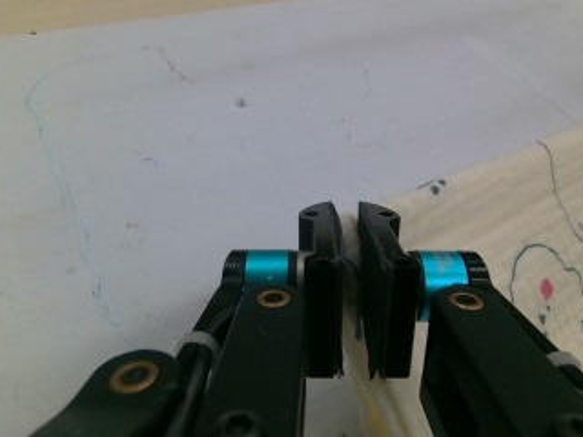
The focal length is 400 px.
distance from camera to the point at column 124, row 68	21 centimeters.
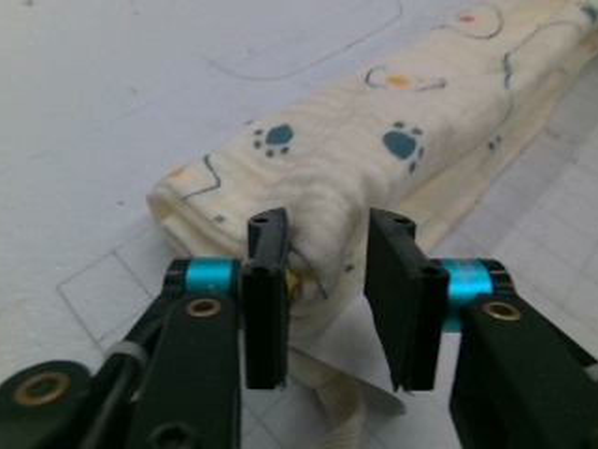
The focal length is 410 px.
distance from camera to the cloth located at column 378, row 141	12 centimeters.
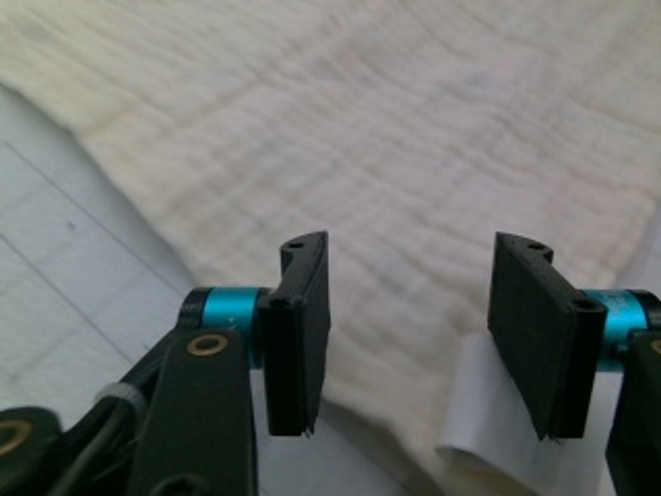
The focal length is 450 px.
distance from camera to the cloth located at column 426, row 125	16 centimeters.
